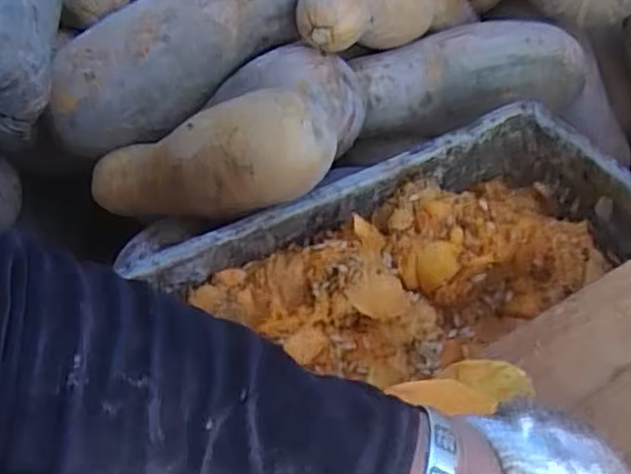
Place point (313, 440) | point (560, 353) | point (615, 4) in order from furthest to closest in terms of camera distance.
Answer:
point (615, 4) > point (560, 353) > point (313, 440)

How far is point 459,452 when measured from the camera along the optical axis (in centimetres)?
28.4

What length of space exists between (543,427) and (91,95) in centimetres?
71.6

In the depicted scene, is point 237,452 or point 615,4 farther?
point 615,4

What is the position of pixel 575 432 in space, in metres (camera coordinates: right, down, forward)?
(0.109, 0.084, 0.313)

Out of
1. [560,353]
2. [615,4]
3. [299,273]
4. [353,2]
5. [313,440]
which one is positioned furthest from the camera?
[615,4]

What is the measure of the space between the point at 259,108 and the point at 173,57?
24.1 cm

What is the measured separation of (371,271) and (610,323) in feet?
0.676

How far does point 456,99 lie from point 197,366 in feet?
2.432

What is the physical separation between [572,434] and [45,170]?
0.833 metres

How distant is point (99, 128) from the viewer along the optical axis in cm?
86.9

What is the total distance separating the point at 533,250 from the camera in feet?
2.372

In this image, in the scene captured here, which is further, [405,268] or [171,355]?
[405,268]

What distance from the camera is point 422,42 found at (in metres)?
0.982

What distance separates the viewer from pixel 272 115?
68.3 cm

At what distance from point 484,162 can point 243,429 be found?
26.48 inches

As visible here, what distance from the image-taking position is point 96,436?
27.8 centimetres

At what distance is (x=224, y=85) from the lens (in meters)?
0.873

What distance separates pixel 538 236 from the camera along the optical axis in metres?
0.737

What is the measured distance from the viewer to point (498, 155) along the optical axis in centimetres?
88.0

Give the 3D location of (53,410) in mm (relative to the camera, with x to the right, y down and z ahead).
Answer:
(-111, 73, 278)

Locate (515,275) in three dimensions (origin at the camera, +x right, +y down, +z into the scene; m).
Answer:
(0.192, 0.038, 0.714)

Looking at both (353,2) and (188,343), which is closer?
(188,343)
